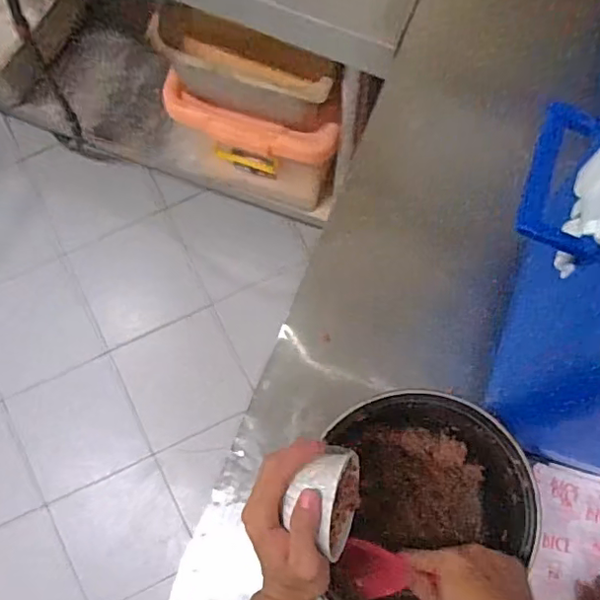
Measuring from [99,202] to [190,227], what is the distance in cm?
26.3

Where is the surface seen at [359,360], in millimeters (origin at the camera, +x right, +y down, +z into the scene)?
(75, 82, 710)

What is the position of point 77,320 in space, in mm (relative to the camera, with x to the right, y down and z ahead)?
(-651, 75, 1675)

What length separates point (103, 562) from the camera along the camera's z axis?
4.261ft

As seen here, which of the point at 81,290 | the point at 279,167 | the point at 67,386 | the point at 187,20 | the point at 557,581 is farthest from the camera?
the point at 81,290

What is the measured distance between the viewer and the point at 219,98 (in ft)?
3.942

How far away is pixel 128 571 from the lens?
4.224 ft

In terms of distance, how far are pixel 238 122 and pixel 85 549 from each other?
3.430 feet

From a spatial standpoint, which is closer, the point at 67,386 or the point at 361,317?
the point at 361,317

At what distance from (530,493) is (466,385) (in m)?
0.183

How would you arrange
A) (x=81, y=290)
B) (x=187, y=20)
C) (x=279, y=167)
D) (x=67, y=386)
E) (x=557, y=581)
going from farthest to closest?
(x=81, y=290) → (x=67, y=386) → (x=279, y=167) → (x=187, y=20) → (x=557, y=581)

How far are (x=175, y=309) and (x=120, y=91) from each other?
54.5 centimetres

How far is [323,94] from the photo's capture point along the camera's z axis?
1.076 metres

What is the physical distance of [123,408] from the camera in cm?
146.8

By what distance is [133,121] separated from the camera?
157.9cm

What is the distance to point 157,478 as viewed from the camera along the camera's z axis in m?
1.367

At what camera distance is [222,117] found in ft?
4.059

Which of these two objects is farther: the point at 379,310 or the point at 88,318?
the point at 88,318

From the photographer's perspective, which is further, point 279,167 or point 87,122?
point 87,122

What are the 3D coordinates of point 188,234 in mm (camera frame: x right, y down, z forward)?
(-305, -158, 1628)

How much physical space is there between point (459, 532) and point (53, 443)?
118.3 centimetres

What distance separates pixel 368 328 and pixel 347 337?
0.100 ft

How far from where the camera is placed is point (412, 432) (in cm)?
63.9
